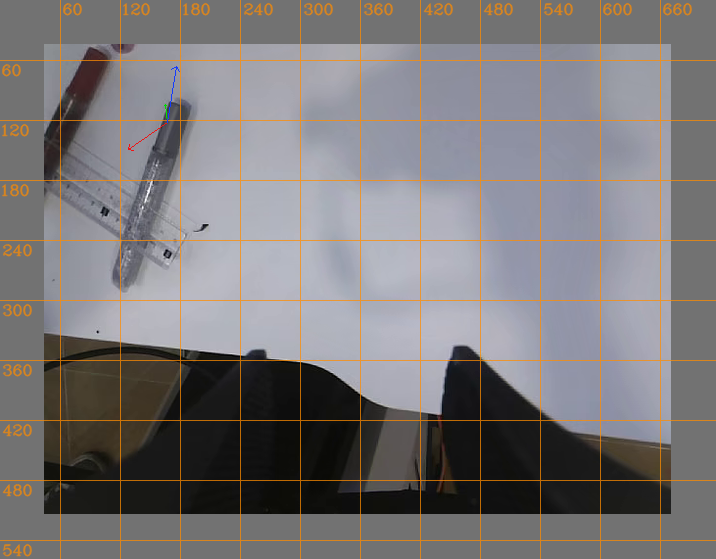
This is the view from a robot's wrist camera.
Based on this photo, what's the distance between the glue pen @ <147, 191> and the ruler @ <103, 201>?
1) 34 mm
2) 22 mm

1) 34 mm

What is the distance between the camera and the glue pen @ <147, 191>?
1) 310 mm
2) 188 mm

1) 310 mm

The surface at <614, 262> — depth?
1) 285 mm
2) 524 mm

1) 285 mm

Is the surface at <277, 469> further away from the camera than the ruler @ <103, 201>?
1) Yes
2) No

1) Yes

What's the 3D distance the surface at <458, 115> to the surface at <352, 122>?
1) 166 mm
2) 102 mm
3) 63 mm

3) 63 mm

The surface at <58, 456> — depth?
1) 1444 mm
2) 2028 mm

1) 1444 mm

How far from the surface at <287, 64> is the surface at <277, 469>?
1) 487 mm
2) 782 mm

1) 487 mm

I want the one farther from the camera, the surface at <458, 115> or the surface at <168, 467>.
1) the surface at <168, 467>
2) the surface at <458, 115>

2) the surface at <458, 115>

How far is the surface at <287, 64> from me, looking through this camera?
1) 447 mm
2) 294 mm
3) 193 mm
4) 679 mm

2) 294 mm

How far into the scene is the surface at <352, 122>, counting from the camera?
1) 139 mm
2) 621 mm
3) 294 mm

3) 294 mm

